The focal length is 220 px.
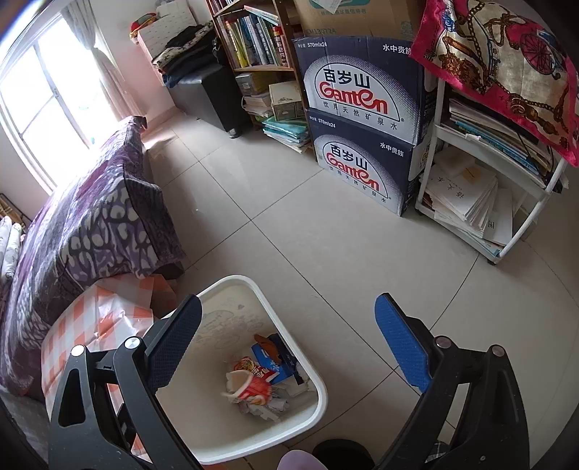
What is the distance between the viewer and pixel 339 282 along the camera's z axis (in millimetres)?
530

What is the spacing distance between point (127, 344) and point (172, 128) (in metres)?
2.032

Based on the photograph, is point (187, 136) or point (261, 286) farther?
point (187, 136)

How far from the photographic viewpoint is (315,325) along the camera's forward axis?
0.485 metres

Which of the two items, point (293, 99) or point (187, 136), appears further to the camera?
point (187, 136)

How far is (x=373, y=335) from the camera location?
1.432ft

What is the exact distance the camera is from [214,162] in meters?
0.994

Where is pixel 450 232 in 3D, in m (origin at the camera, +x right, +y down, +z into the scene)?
(0.454, -0.010, 0.513)

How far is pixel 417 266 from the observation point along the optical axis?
0.496 meters

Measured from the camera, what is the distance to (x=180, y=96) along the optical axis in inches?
51.28

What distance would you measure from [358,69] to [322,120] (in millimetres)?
228

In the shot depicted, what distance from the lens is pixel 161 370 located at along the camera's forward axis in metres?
0.063

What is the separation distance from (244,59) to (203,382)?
1.092 meters

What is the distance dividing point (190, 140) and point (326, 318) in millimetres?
1341

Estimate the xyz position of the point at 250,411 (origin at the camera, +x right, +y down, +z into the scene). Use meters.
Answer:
(-0.082, 0.371, 0.357)

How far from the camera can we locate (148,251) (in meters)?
0.456

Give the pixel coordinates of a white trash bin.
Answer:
(318, 401)

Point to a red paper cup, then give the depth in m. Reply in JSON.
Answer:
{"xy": [252, 389], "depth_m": 0.362}

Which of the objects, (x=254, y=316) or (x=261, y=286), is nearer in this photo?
(x=254, y=316)
